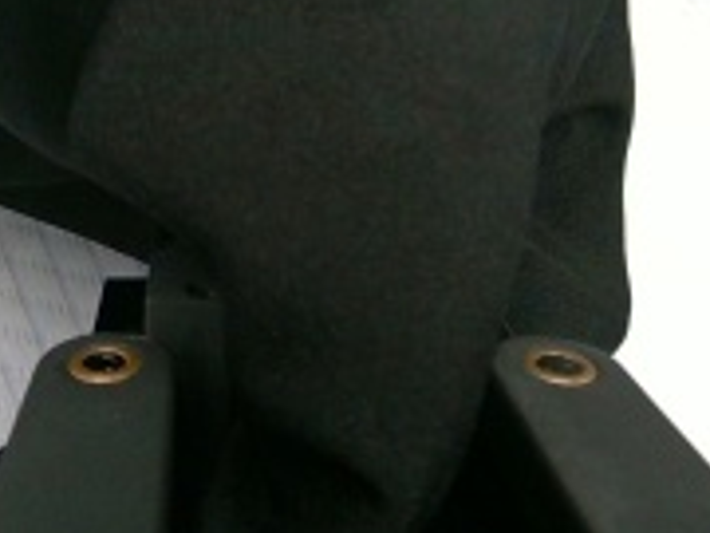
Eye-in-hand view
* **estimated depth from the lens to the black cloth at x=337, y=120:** 7 cm
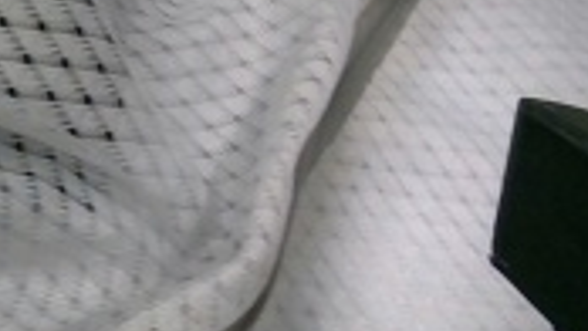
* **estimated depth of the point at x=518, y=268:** 11 cm
